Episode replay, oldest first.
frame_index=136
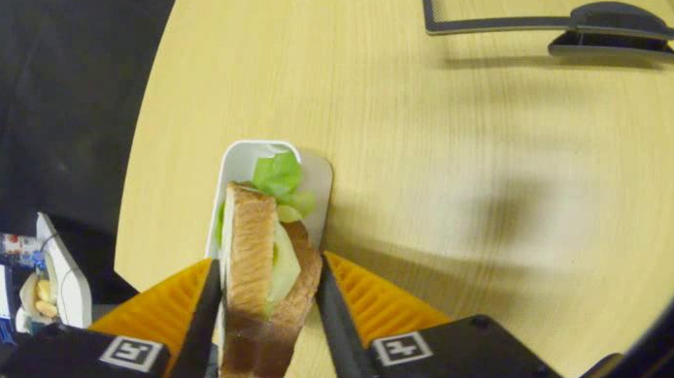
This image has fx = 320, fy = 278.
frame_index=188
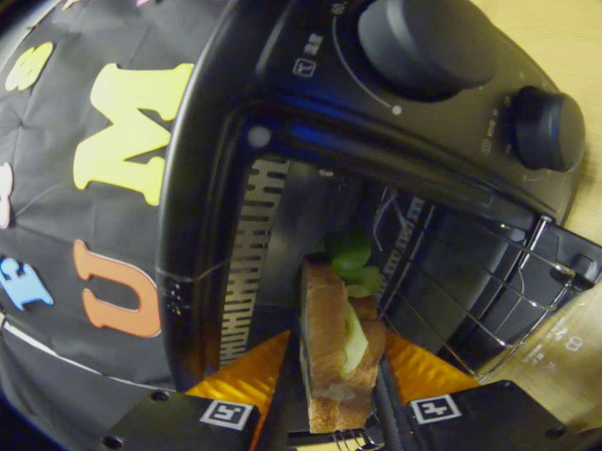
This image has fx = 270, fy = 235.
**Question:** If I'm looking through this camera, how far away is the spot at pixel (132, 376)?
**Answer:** about 657 millimetres

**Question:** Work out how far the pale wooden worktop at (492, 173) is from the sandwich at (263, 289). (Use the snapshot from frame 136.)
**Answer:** about 157 millimetres

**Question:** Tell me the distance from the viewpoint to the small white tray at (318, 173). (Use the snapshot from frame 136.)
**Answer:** about 229 millimetres

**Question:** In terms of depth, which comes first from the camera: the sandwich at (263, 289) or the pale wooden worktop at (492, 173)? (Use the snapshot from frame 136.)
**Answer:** the sandwich

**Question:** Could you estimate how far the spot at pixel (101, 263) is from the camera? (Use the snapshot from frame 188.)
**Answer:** about 568 millimetres

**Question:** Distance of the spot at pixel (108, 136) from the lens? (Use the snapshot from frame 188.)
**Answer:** about 490 millimetres

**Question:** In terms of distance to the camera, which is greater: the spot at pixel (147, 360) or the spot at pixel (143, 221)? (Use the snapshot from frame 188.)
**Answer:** the spot at pixel (147, 360)

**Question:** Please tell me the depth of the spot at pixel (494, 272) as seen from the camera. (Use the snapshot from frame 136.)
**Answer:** about 179 millimetres

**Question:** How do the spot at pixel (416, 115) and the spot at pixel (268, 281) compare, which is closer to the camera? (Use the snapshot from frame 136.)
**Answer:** the spot at pixel (268, 281)

